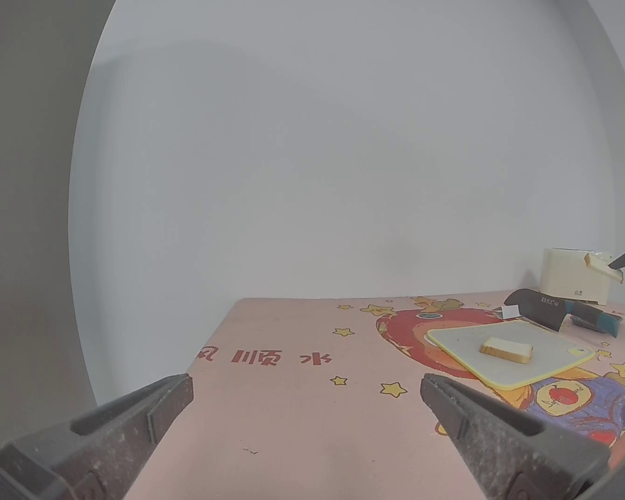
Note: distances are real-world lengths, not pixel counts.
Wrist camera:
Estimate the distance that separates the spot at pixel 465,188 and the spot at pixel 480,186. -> 2.6 inches
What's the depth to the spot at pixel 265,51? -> 24.0 inches
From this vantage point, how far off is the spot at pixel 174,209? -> 23.7 inches
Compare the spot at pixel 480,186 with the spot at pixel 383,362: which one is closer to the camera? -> The spot at pixel 383,362
